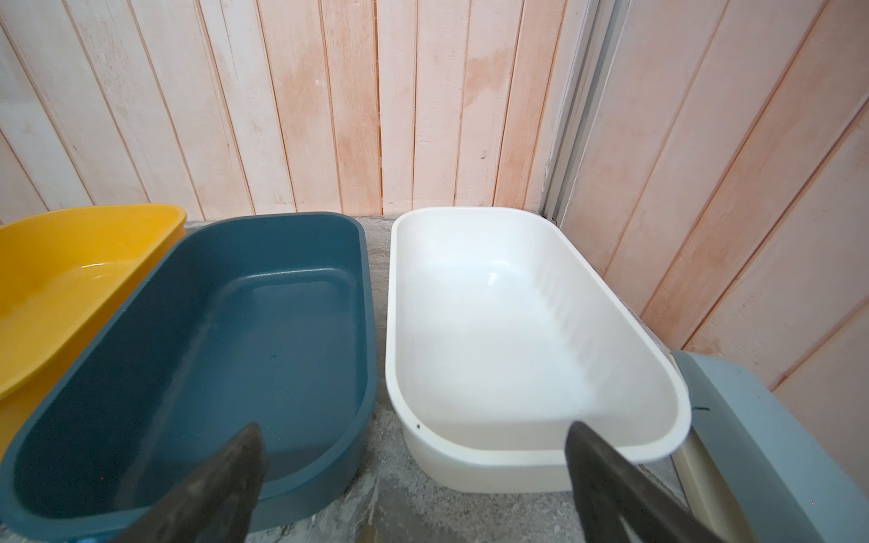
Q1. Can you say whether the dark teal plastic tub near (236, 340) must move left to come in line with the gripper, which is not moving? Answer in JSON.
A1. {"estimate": false}

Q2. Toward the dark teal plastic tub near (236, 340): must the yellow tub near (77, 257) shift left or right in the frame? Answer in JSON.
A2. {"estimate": "right"}

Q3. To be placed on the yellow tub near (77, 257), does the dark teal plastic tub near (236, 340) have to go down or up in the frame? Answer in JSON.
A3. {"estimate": "up"}

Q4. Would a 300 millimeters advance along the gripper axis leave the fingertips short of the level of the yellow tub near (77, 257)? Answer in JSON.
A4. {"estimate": false}

